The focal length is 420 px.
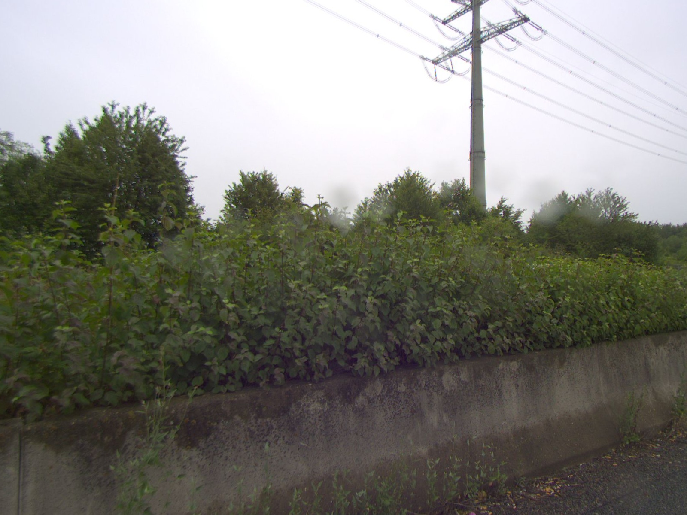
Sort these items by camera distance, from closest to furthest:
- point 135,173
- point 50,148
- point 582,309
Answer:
1. point 582,309
2. point 135,173
3. point 50,148

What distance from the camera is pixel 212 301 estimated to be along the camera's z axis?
2528mm

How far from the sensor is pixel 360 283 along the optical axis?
288 cm

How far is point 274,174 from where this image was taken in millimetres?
33844

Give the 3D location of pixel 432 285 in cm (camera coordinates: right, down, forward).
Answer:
(62, 19, 291)

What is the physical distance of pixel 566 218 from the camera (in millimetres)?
41848

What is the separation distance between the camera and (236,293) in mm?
2715

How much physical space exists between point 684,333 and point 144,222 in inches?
1013

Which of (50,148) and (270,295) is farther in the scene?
(50,148)

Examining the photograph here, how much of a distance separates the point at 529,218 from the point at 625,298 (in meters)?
47.5

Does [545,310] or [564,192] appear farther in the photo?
[564,192]

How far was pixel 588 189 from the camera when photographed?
4044 cm

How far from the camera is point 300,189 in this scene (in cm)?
3325

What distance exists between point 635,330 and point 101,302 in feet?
14.3

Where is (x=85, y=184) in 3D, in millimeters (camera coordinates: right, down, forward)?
(-15534, -4212, 26037)

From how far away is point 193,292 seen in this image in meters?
2.43

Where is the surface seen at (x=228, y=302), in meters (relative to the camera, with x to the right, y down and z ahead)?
(-0.68, 0.26, 2.52)

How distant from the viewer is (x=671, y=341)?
428 cm

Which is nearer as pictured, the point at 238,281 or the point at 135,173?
the point at 238,281

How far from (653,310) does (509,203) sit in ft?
141

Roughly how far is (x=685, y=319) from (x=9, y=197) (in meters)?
28.7

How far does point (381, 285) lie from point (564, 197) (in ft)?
167

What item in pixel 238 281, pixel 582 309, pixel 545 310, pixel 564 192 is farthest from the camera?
pixel 564 192
